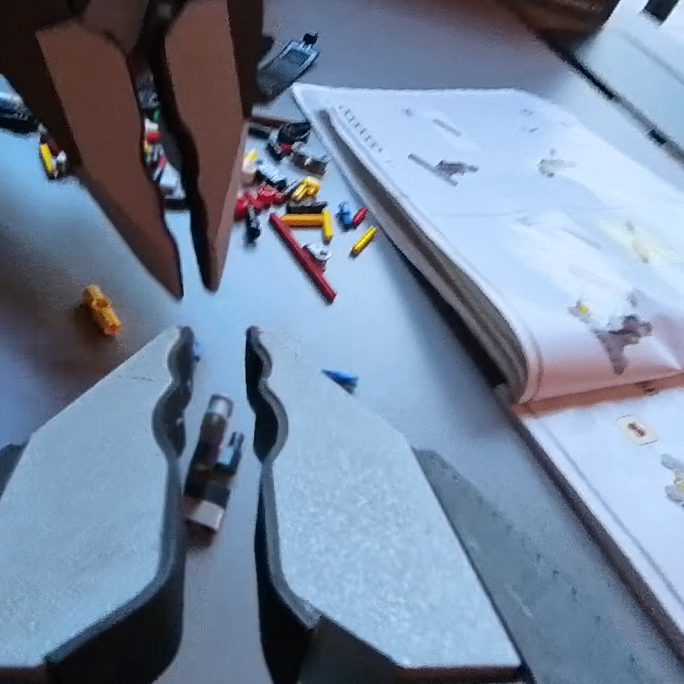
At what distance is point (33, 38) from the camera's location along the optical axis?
0.575ft

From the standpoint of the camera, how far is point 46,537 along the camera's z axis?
0.231 ft

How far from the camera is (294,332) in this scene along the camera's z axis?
26.9 centimetres

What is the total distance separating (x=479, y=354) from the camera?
0.29 meters

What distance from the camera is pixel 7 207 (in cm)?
26.7

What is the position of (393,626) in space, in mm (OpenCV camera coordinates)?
(5, 33, 68)

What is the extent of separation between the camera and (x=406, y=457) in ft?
0.32

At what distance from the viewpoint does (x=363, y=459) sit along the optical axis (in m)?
0.10

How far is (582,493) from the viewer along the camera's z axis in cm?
25.1

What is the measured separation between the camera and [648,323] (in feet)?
1.01
